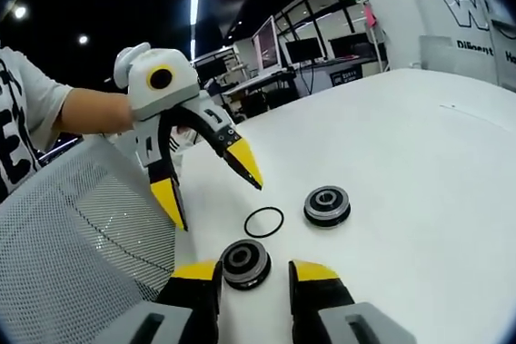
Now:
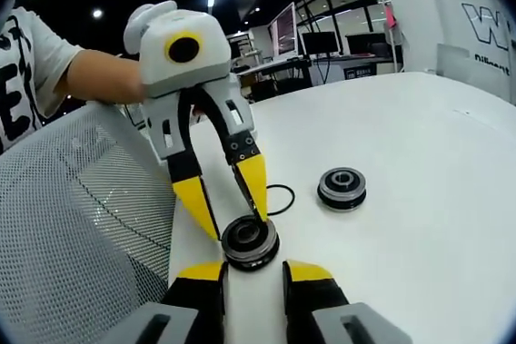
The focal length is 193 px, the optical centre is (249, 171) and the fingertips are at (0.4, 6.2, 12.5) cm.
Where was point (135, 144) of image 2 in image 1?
[129, 174]
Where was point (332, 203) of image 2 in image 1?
[318, 222]
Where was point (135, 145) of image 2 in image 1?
[129, 175]
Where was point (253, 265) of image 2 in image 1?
[249, 284]
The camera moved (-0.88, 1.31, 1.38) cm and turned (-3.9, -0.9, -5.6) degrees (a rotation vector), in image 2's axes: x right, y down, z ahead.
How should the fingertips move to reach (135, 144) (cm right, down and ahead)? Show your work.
Same point in image 1: (129, 174)
Lens distortion: too large to triangulate
Depth ~ 25.6 cm
Right of the camera ~ -17.4 cm
Down from the camera ~ -4.0 cm
From the fingertips = (right, down, depth) - fingertips = (-17.4, -4.0, 25.6) - (0.4, 6.2, 12.5) = (-17.8, -10.2, 13.1) cm
Between the fingers? no
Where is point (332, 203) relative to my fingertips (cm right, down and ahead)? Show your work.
Same point in image 1: (318, 222)
Lens distortion: too large to triangulate
Depth ~ 14.6 cm
Right of the camera ~ 6.7 cm
Down from the camera ~ 2.7 cm
From the fingertips = (right, down, depth) - fingertips = (6.7, 2.7, 14.6) - (0.4, 6.2, 12.5) = (6.3, -3.5, 2.1) cm
Between the fingers? no
